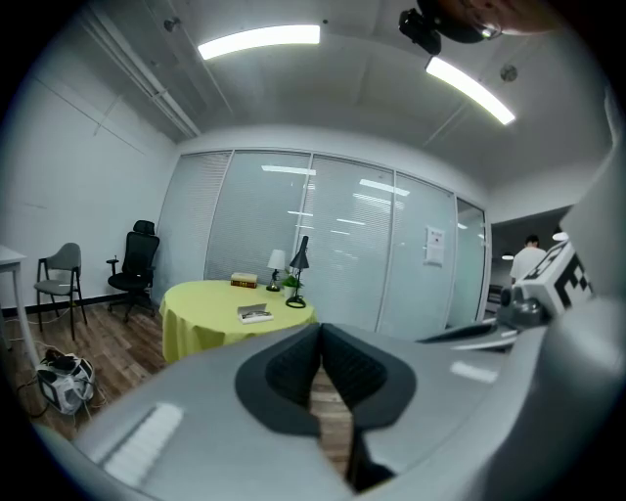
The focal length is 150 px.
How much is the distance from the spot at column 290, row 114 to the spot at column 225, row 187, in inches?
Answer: 56.4 in
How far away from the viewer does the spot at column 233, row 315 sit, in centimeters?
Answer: 63.6 cm
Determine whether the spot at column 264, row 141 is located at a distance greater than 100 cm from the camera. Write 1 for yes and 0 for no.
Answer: 1
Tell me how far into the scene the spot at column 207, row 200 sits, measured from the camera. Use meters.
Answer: 1.611 m
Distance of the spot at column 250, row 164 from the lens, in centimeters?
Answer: 165.9 cm
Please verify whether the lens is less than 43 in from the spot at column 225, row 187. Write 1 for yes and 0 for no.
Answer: 0
